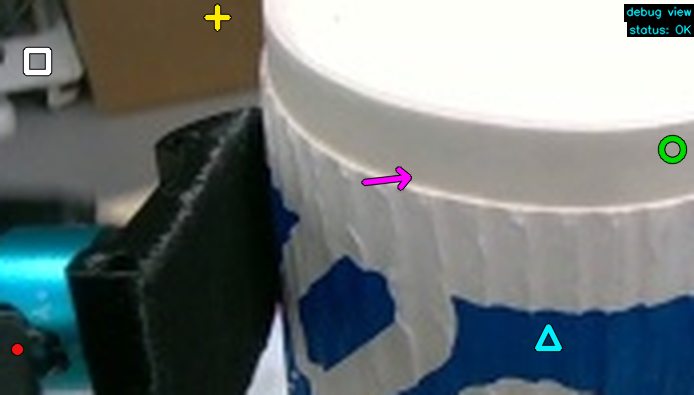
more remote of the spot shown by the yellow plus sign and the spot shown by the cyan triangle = The spot shown by the yellow plus sign
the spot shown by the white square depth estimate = 2.17 m
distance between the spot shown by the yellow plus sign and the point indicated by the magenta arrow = 2.10 m
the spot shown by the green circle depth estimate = 0.07 m
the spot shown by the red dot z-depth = 0.07 m
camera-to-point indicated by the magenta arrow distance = 0.07 m
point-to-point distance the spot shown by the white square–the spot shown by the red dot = 2.23 m
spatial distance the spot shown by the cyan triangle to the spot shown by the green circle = 0.02 m
